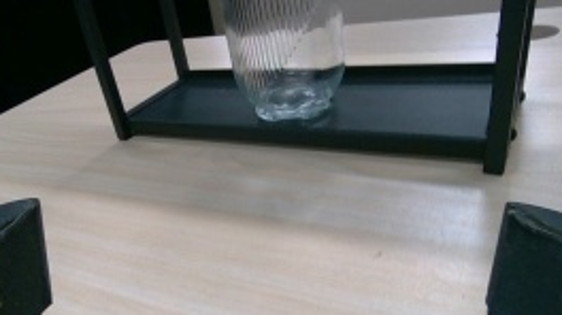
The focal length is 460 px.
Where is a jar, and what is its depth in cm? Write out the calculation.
Location: (277, 24)
Endpoints: (224, 26), (341, 18)
Apparent span = sqrt((341 - 224)^2 + (26 - 18)^2) = 117 px
True span ≈ 7.5 cm
Distance from the camera = focal length * true span / apparent span = 460 * 7.5 / 117 = 29.5 cm
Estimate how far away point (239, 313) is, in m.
0.21
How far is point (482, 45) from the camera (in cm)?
42.6
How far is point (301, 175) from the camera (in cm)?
29.6
